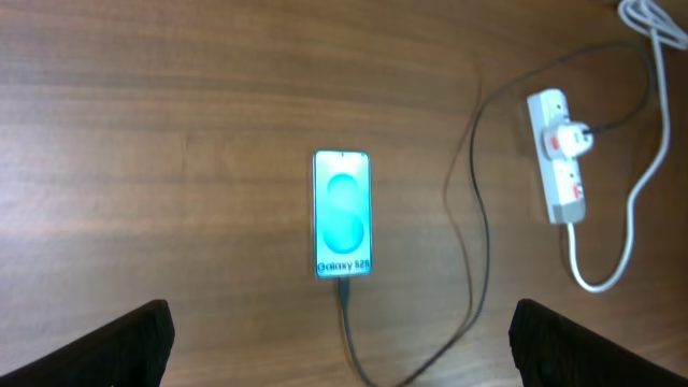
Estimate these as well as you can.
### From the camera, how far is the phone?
410 mm

